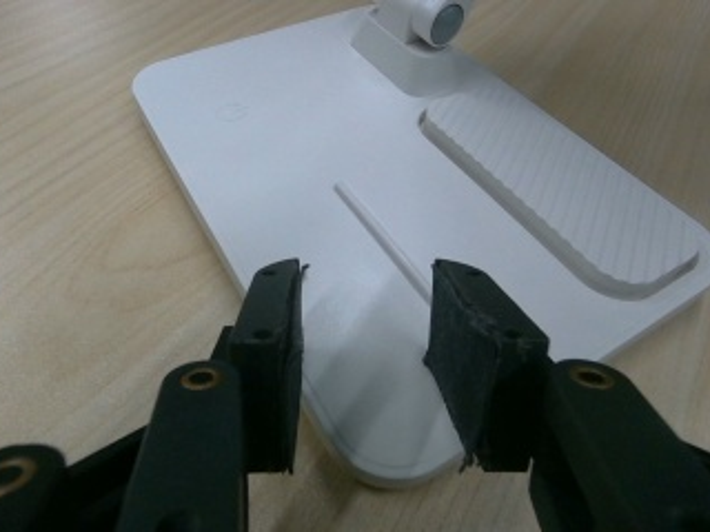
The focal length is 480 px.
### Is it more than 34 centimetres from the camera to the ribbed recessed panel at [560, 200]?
no

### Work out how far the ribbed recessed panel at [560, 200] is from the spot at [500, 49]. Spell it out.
thirteen centimetres

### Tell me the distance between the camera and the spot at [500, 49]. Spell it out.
twenty-four centimetres

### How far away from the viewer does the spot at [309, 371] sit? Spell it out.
eleven centimetres

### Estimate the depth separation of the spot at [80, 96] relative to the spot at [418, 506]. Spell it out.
eight centimetres

